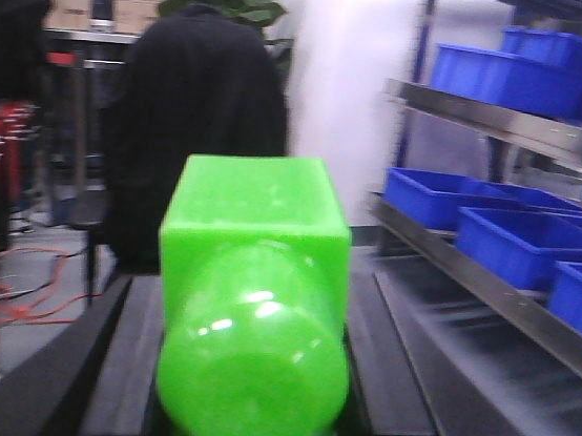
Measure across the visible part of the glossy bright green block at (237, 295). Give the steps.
Actual span ≈ 3.0 cm
Endpoints: (164, 295), (346, 297)
Span in the image = √((346 - 164)² + (297 - 295)²) = 182 px
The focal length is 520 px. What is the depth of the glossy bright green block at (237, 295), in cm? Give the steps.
Depth = focal length · actual span / span in the image = 520 · 3.0 / 182 = 8.6 cm
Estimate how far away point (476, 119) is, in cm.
186.1
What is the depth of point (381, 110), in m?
2.491
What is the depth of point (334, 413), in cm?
7.4
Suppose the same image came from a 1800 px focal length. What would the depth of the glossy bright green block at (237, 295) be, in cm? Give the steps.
Depth = focal length · actual span / span in the image = 1800 · 3.0 / 182 = 29.7 cm
